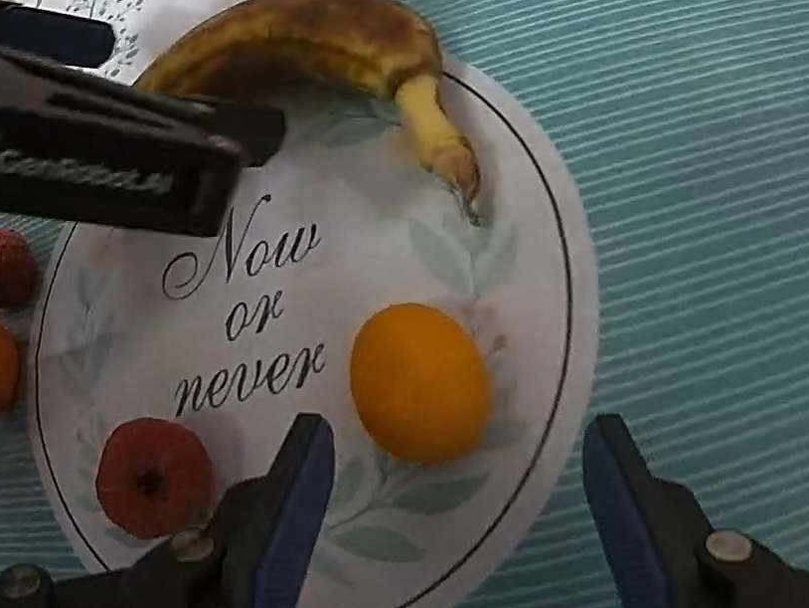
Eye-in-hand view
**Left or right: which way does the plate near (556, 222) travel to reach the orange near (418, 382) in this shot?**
left

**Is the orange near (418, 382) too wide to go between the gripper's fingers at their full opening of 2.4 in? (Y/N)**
N

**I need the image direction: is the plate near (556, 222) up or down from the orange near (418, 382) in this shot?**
up

